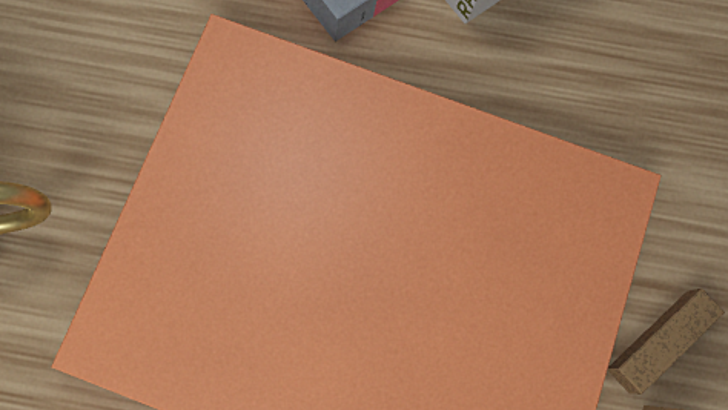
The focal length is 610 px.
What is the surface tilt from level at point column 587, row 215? 0°
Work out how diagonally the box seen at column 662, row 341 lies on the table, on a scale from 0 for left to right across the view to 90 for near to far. 42°
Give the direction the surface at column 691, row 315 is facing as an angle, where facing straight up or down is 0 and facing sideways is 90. 1°
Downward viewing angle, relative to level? 74°
